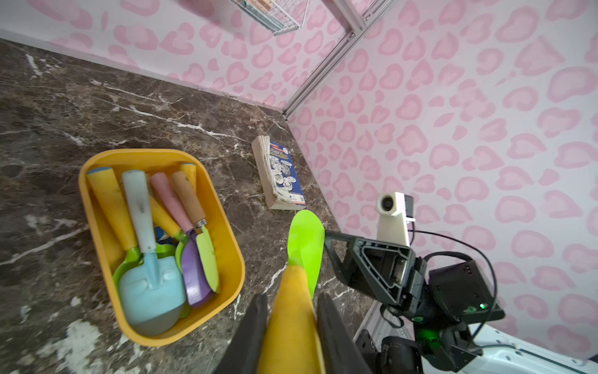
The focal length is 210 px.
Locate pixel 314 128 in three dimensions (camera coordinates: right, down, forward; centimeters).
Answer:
(9.2, -21.9, 84.7)

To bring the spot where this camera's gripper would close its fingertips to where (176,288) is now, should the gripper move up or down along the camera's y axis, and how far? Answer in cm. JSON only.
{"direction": "down", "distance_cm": 8.0}

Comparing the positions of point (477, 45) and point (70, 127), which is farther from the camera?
point (477, 45)

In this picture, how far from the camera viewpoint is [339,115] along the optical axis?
2.558ft

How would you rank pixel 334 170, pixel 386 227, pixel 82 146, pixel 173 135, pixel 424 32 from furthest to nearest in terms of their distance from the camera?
pixel 334 170 → pixel 424 32 → pixel 173 135 → pixel 82 146 → pixel 386 227

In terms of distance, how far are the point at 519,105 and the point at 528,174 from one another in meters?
0.158

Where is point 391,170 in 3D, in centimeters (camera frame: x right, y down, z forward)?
(33.0, -4.8, 69.0)

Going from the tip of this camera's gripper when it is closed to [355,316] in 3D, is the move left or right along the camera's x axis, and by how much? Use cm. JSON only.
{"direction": "right", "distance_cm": 17.1}

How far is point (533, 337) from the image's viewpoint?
0.524 metres

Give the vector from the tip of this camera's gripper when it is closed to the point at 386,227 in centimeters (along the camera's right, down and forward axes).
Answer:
(13.4, 0.5, 20.1)

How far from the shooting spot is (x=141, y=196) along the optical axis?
275 millimetres

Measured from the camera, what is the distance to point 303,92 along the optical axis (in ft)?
2.706

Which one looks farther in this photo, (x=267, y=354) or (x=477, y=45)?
(x=477, y=45)

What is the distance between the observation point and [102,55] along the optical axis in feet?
1.360

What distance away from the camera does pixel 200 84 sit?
0.579 meters

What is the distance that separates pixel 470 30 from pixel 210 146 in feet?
2.365

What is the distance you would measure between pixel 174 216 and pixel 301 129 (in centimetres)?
65.9

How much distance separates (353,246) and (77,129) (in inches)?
17.33

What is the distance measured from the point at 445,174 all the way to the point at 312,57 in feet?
1.777

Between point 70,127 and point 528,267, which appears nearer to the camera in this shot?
point 70,127

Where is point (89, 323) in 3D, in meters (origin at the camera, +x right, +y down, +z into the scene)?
(-0.237, 0.151, 0.244)

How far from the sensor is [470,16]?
21.22 inches

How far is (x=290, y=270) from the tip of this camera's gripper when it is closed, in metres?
0.020

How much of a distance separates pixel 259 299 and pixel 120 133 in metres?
0.432

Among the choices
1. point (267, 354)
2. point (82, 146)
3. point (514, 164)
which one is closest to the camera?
point (267, 354)

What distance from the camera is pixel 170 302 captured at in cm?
27.7

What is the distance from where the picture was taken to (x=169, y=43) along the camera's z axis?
458 millimetres
